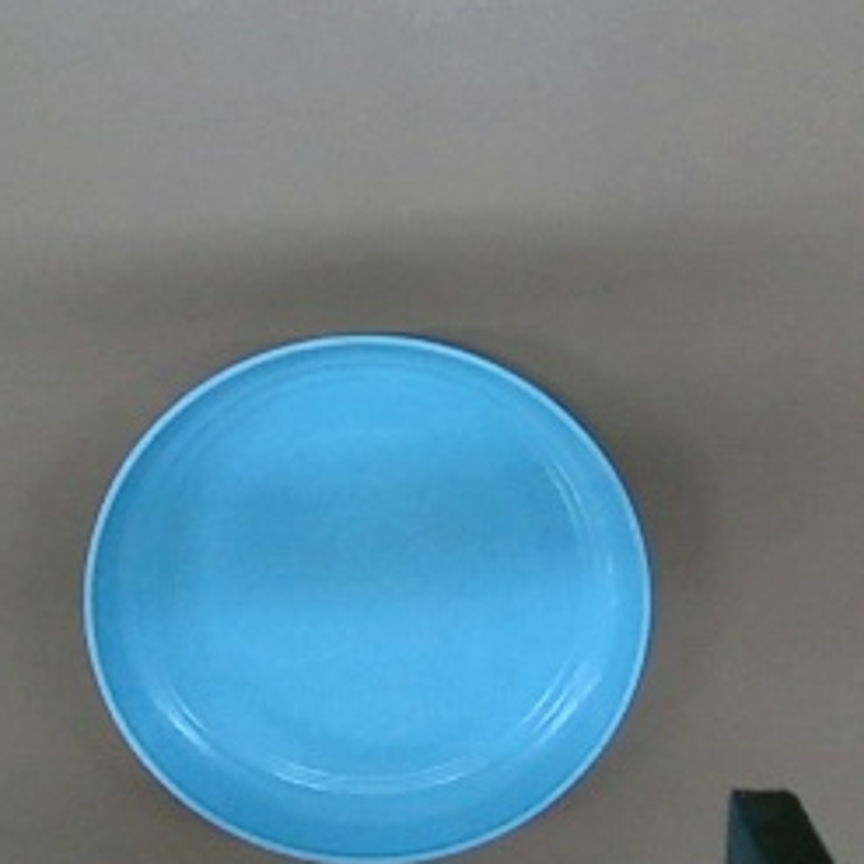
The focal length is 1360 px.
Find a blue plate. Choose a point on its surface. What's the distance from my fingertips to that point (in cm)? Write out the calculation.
Where the fingertips would meet: pixel (331, 821), depth ~ 16.4 cm
Blue plate: pixel (372, 599), depth ~ 49.2 cm
Ahead = object depth - fingertip depth = 49.2 - 16.4 = 32.8 cm
Right of the fingertips ~ -0.6 cm
Down from the fingertips ~ 4.3 cm
Distance = sqrt(ahead**2 + right**2 + down**2) = sqrt(32.8**2 + (-0.6)**2 + 4.3**2) = 33.1 cm
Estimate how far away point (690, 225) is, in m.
0.47
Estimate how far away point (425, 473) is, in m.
0.48
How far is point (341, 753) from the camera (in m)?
0.50
